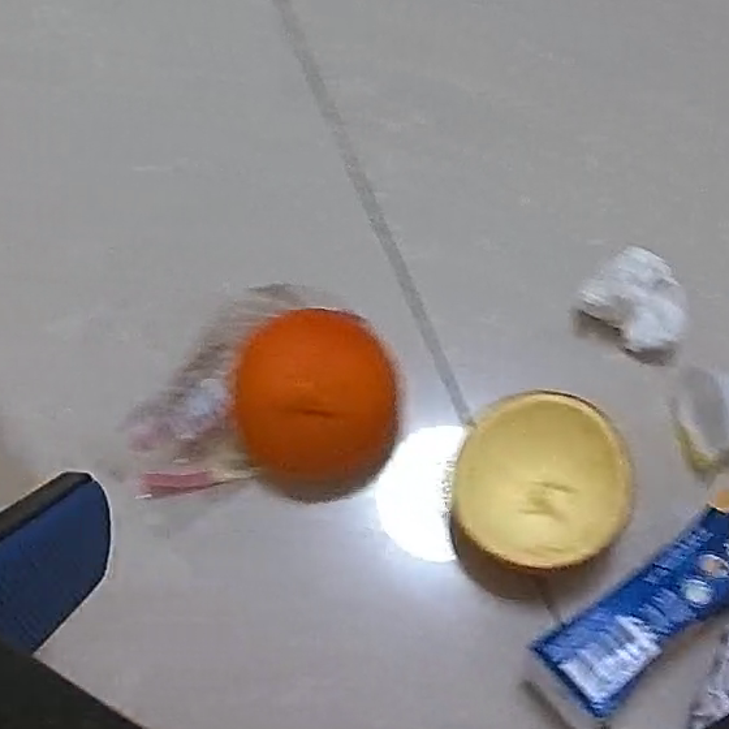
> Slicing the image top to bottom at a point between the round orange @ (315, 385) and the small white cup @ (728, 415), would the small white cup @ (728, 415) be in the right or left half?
right
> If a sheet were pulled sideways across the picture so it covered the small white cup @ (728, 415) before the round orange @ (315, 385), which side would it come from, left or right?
right
